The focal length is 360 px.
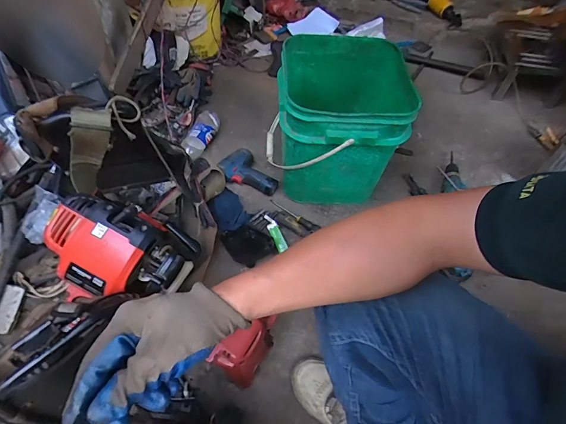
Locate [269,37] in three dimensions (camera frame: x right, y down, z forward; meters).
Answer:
(-0.059, -0.780, 1.590)

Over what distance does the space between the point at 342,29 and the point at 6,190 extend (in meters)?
1.516

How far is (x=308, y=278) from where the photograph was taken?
1.108 ft

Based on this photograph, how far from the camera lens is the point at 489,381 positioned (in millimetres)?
388

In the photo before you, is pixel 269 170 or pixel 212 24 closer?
pixel 269 170

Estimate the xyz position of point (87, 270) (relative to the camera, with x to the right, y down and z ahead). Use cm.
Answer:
(-31.3, 9.3, 57.0)

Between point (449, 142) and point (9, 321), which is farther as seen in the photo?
point (449, 142)

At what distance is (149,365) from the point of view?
274mm

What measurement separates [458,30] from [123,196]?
1.464m

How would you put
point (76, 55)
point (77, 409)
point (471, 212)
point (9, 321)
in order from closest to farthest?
point (77, 409), point (471, 212), point (9, 321), point (76, 55)

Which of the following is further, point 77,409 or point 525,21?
point 525,21

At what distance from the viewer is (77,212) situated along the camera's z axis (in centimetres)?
57.8

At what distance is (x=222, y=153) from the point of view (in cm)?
113.0

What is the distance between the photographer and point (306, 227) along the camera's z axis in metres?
0.961

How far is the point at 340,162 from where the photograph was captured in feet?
2.898

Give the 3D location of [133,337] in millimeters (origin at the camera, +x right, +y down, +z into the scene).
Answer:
(-120, 101, 286)

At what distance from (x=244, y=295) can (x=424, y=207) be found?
0.636 ft

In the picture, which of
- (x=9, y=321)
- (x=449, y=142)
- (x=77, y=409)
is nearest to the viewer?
(x=77, y=409)

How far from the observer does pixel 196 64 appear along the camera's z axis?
4.253ft

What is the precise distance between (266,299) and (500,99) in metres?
1.388

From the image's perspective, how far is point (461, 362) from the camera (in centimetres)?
39.4

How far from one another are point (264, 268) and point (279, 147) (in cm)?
84.1

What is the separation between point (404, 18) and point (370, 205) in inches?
42.97
